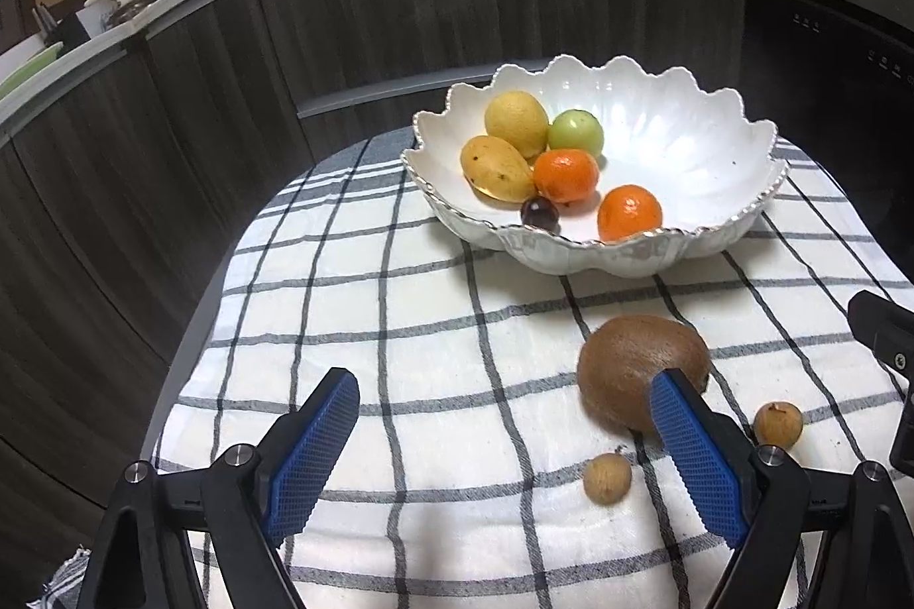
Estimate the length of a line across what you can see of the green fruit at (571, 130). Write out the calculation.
Actual size ≈ 4.6 cm
Edges: (549, 126), (604, 137)
Size in the image = √((604 - 549)² + (137 - 126)²) = 56 px
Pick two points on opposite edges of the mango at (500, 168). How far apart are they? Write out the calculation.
Actual size ≈ 4.5 cm
Edges: (472, 187), (521, 155)
Size in the image = √((521 - 472)² + (187 - 155)²) = 59 px
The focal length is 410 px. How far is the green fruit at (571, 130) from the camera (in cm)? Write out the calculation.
Distance = focal length · actual size / size in the image = 410 · 4.6 / 56 = 33.7 cm
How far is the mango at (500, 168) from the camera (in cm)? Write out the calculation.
Distance = focal length · actual size / size in the image = 410 · 4.5 / 59 = 31.3 cm
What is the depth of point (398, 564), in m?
0.142
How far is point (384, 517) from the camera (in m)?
0.159
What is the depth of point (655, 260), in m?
0.206
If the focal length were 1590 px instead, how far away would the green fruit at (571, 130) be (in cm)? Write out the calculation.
Distance = focal length · actual size / size in the image = 1590 · 4.6 / 56 = 130.6 cm
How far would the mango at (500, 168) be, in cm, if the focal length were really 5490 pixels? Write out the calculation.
Distance = focal length · actual size / size in the image = 5490 · 4.5 / 59 = 418.7 cm
